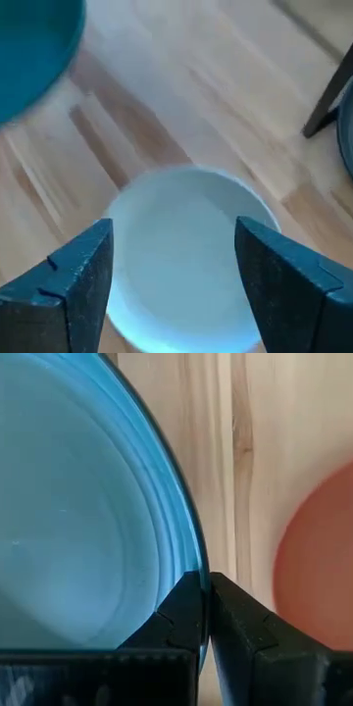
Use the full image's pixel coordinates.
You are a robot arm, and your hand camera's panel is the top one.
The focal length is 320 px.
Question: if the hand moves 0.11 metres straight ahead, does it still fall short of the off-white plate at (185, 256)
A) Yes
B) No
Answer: A

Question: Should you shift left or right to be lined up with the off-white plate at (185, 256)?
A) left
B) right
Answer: B

